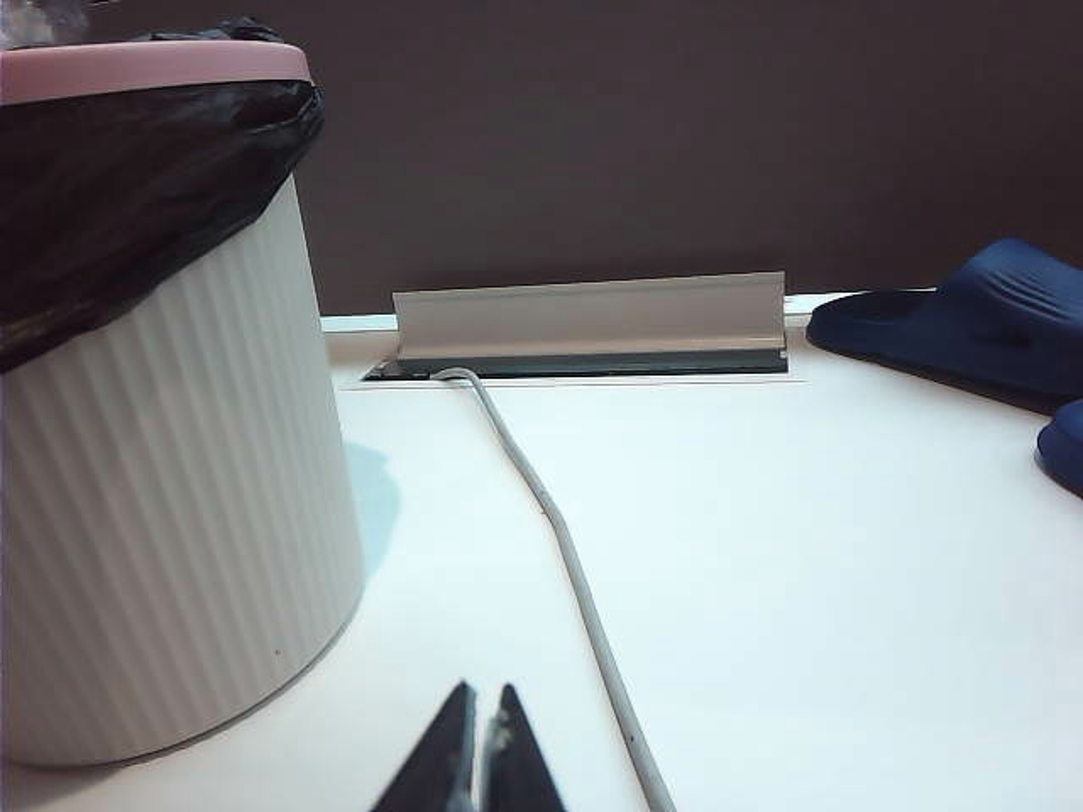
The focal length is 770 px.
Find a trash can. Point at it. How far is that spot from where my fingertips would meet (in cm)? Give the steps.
Where the fingertips would meet: pixel (479, 703), depth ≈ 9.6 cm
Trash can: pixel (171, 506), depth ≈ 28.9 cm
Ahead = object depth − fingertip depth = 28.9 − 9.6 = 19.3 cm
Right of the fingertips ≈ -13.3 cm
Down from the fingertips ≈ 0.1 cm
Total distance = √(ahead² + right² + down²) = √(19.3² + (-13.3)² + 0.1²) = 23.4 cm
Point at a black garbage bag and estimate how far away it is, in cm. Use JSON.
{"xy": [119, 186], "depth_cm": 24.1}
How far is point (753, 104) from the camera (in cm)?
62.9
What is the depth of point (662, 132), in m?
0.655
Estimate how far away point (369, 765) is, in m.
0.303
